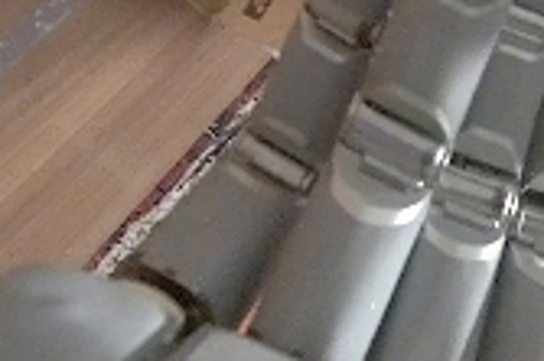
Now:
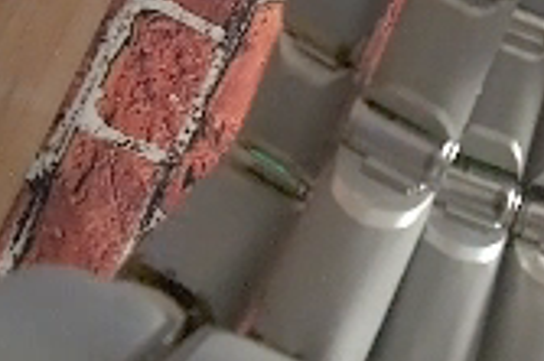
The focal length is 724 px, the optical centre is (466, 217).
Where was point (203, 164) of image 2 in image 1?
out of view
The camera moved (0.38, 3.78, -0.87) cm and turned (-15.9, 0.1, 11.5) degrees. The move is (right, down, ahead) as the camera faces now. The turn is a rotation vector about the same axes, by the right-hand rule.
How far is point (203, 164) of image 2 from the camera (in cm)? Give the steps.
Same point in image 1: out of view, so can't triangulate
Depth ~ 51.5 cm
